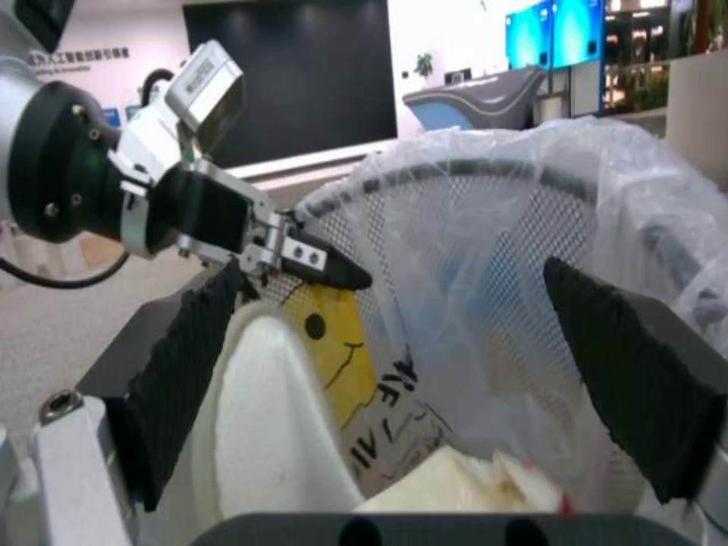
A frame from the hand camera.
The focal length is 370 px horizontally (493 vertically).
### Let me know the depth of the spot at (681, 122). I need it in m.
1.397 metres

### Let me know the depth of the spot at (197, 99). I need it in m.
0.213 metres

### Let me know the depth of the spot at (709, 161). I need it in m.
1.347 metres

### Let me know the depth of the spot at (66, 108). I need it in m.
0.185 metres

